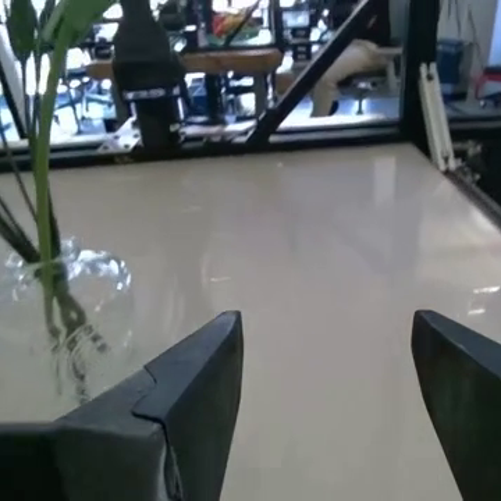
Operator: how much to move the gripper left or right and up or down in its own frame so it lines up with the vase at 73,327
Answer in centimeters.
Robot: 10.8 centimeters to the left, 4.7 centimeters down
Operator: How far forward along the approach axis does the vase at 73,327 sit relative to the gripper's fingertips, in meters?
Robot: roughly 0.086 meters
